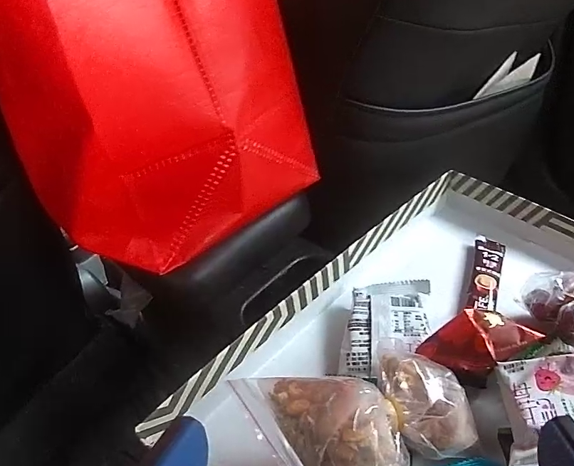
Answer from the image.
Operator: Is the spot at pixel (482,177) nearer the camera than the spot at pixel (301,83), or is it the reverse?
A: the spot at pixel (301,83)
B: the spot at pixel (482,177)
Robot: A
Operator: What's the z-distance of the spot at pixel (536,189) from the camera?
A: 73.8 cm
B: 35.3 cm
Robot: A
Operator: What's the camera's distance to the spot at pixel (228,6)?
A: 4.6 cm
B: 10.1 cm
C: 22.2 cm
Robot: C
